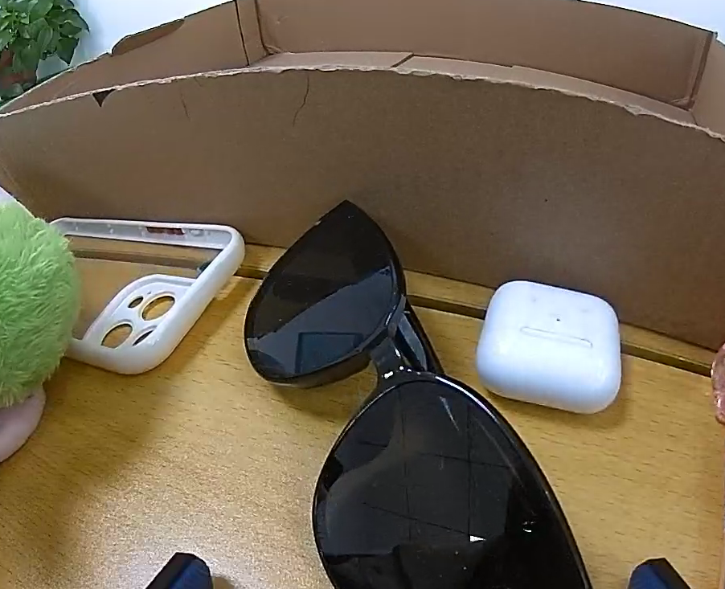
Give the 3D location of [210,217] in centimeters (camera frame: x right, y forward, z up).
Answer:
(-5.7, 17.9, 3.1)

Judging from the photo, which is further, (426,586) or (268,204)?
(268,204)

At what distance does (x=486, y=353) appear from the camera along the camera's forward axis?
0.133 m

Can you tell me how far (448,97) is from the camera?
0.379 feet

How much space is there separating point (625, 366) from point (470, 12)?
1.247 feet

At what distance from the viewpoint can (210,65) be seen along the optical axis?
0.436m

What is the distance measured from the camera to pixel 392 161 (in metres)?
0.136

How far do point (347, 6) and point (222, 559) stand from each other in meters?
0.479

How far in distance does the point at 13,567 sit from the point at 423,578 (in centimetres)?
12.6

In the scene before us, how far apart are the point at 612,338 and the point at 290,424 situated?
9.5 cm

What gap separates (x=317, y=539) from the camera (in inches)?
4.04

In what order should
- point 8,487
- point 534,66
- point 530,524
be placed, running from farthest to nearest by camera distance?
point 534,66 > point 8,487 > point 530,524

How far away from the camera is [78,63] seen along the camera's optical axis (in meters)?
1.100

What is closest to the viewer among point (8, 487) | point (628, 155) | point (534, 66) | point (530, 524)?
point (530, 524)

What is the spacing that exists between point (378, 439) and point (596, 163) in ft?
0.284

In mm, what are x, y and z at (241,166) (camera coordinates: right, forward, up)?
(-39, 154, 43)

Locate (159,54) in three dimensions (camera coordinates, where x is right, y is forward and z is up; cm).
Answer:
(-18.1, 37.9, 22.3)

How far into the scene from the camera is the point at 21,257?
4.95 inches

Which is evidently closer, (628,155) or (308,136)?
(628,155)

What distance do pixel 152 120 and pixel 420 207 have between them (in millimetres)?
93

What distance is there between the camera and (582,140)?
0.110 metres

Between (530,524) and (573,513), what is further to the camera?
(573,513)

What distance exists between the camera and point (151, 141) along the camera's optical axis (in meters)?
0.156
